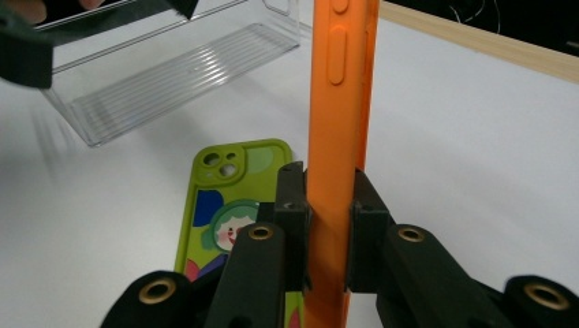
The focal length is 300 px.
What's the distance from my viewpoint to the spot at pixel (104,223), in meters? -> 0.210 m
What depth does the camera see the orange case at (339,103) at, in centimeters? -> 6.7 cm
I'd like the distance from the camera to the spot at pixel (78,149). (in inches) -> 10.5 in
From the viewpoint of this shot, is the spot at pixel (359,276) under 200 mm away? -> yes
